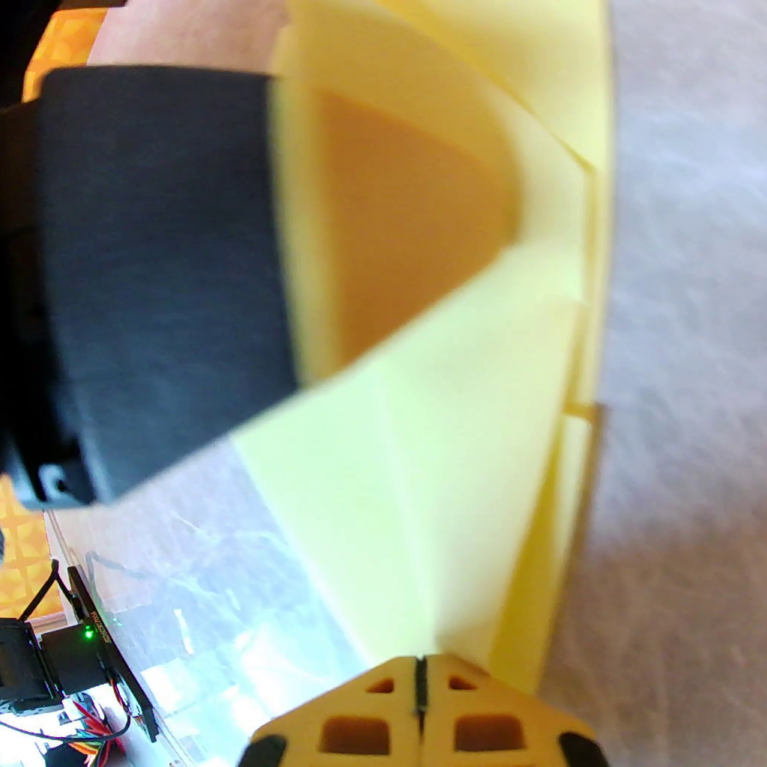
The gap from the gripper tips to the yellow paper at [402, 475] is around 0.038 meters.
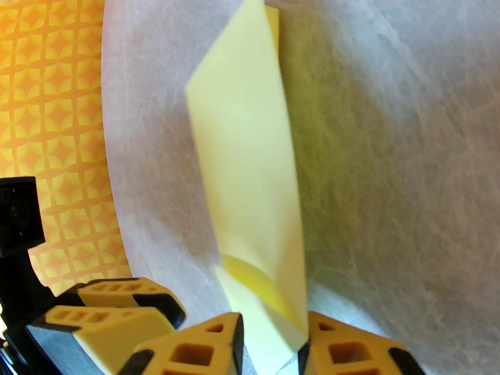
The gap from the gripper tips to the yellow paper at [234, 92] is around 0.086 meters.
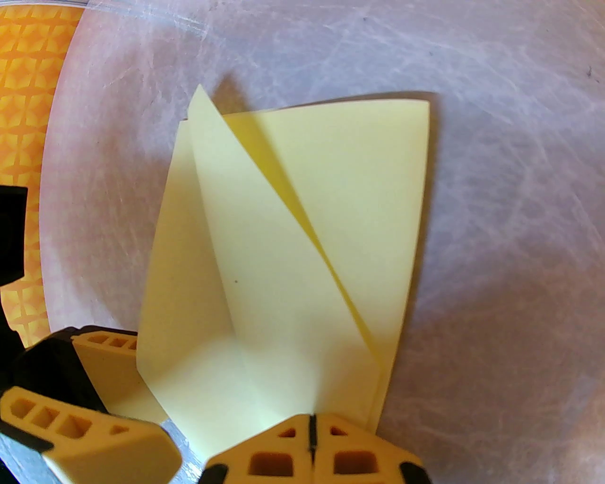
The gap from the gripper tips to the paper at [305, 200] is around 0.065 meters.
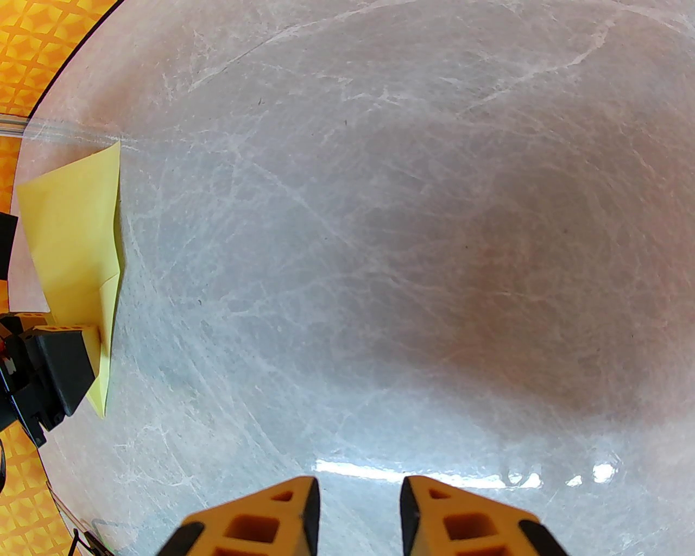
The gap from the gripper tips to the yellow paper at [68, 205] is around 0.271 meters.
